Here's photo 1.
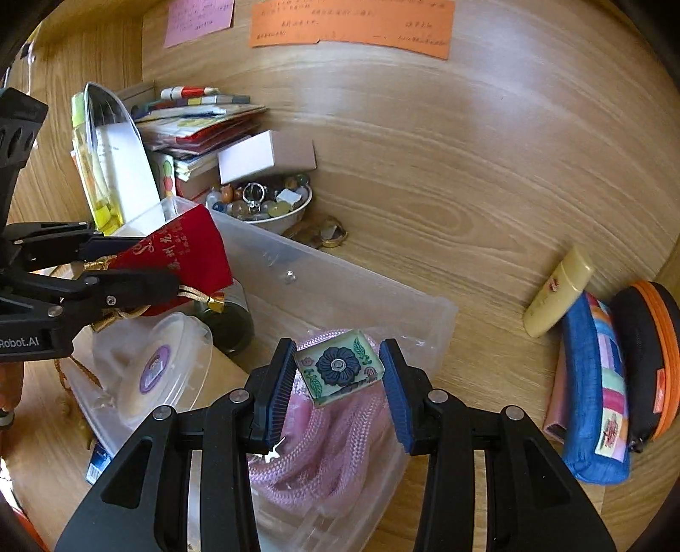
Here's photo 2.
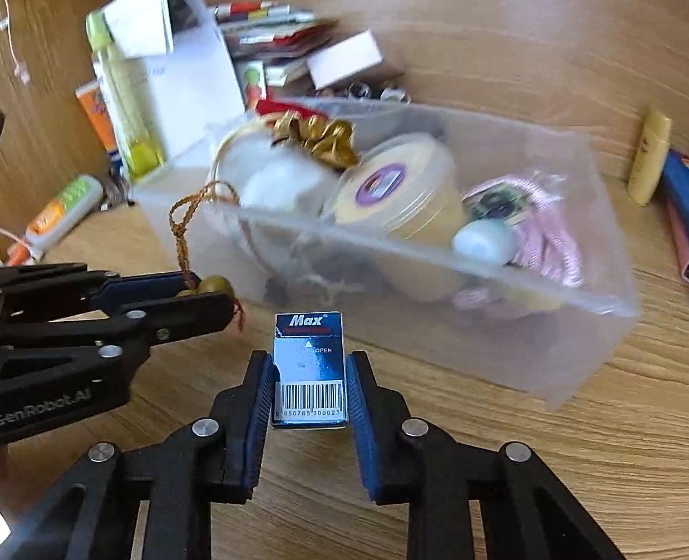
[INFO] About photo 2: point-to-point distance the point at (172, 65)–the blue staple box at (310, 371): 328 mm
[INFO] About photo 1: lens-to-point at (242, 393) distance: 77 mm
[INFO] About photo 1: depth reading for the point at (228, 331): 150 mm
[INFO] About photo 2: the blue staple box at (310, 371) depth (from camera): 121 mm
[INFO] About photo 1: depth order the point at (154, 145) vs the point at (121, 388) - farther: the point at (154, 145)
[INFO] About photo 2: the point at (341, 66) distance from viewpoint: 271 mm
